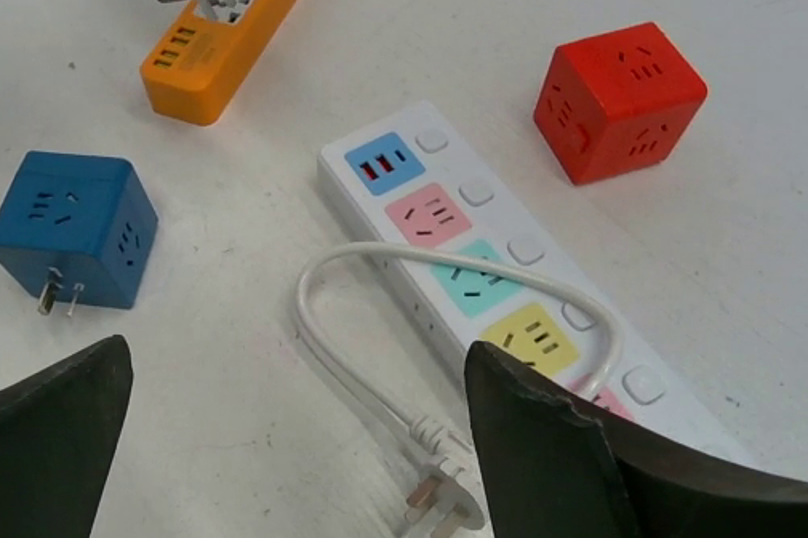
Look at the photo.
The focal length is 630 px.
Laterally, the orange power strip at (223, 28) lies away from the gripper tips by 6.0 cm to the left.
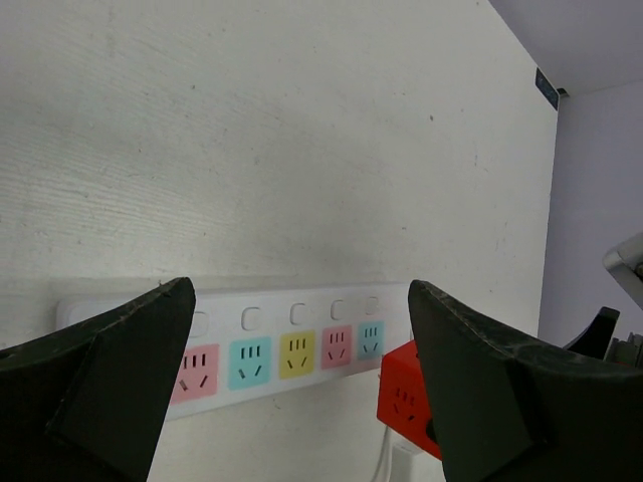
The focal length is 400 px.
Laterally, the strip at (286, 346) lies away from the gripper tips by 1.6 cm to the left.
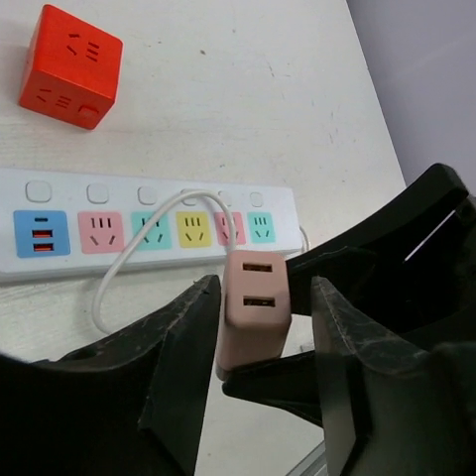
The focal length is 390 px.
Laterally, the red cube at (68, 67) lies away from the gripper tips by 15.2 cm to the left.
